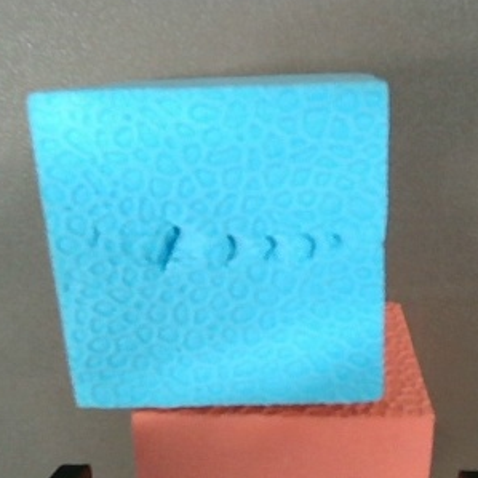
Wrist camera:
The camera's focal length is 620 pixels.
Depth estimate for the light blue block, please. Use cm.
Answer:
10.6 centimeters
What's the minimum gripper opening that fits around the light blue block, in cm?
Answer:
5.8 centimeters
